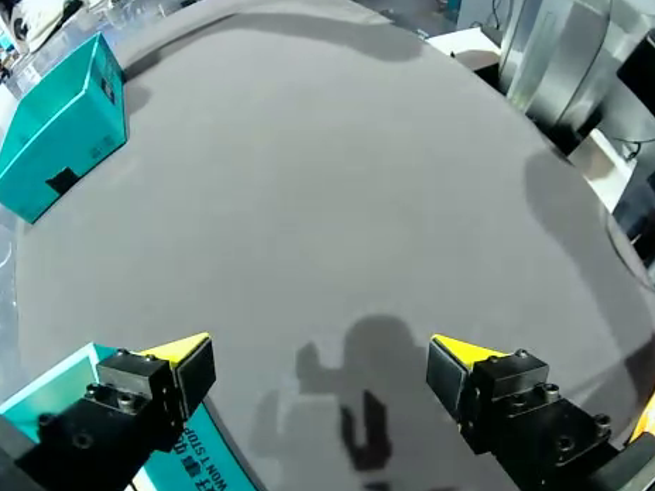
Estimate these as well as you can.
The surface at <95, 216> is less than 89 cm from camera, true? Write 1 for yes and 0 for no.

1

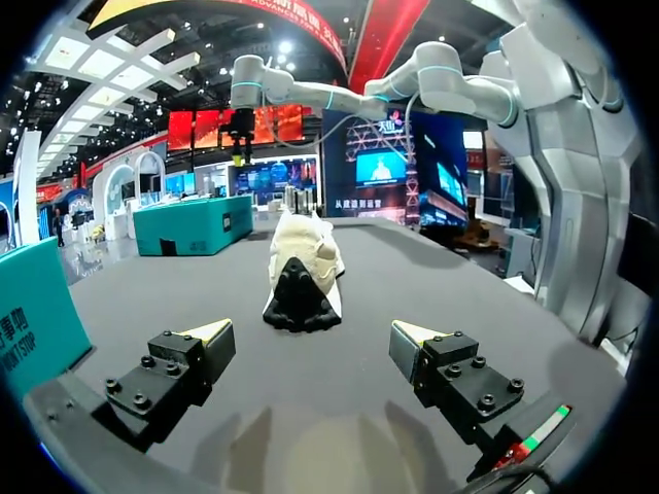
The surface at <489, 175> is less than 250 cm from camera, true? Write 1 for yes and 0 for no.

0

